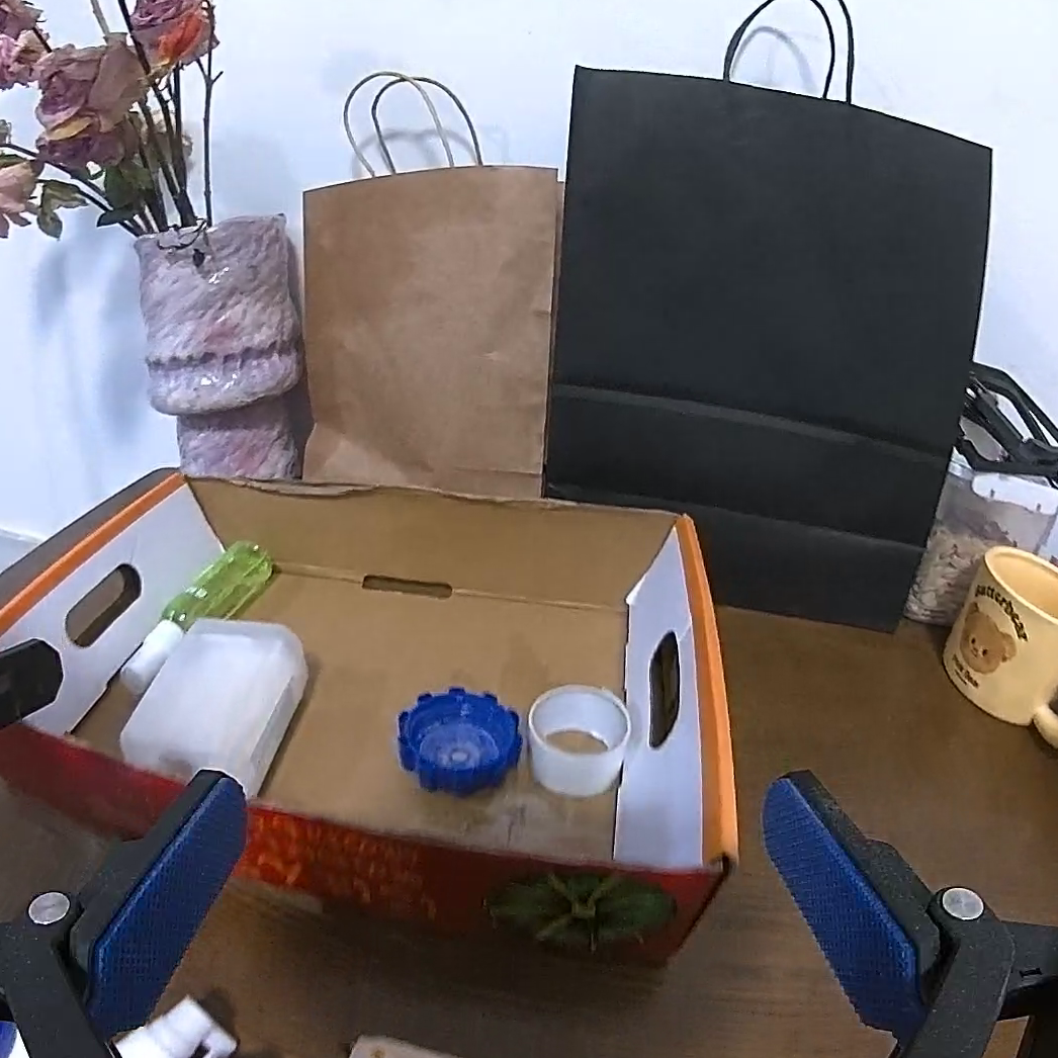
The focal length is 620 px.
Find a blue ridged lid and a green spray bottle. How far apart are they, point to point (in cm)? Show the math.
Blue ridged lid: at (460, 740), depth: about 25.7 cm
Green spray bottle: at (217, 586), depth: about 33.2 cm
Offset across the image: about 16.2 cm
Depth offset = 33.2 - 25.7 = 7.5 cm
Straight-line distance = sqrt(offset across the image^2 + depth offset^2) = sqrt(16.2^2 + 7.5^2) = 17.9 cm
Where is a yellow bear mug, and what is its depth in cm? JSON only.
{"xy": [1021, 649], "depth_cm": 26.2}
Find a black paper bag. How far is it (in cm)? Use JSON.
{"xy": [763, 331], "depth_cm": 30.2}
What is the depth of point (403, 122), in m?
0.37
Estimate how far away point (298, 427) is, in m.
0.50
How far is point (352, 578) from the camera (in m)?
0.39
